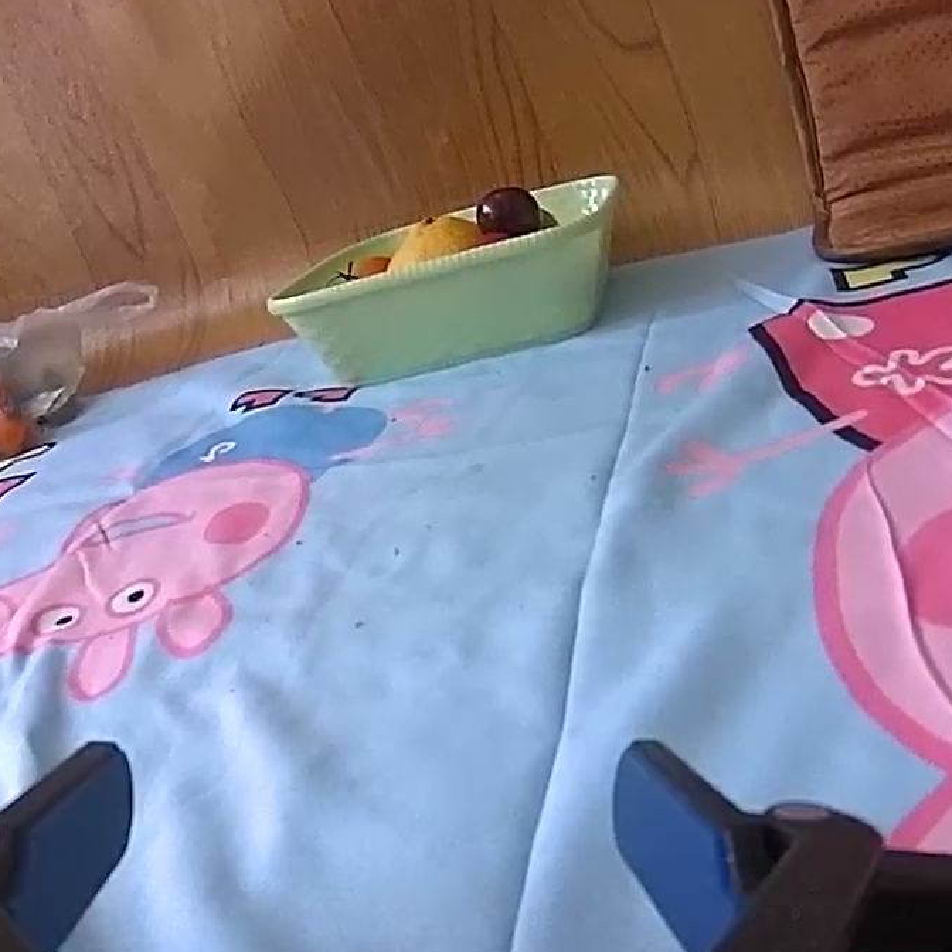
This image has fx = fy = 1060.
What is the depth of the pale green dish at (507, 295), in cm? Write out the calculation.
Actual size: about 14.8 cm
Edges: (297, 333), (608, 248)
Size in pixels = sqrt((608 - 297)^2 + (333 - 248)^2) = 322 px
Distance = focal length * actual size / size in pixels = 1060 * 14.8 / 322 = 48.7 cm
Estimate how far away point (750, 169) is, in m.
0.551
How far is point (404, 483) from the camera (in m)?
0.371
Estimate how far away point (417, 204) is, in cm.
63.3
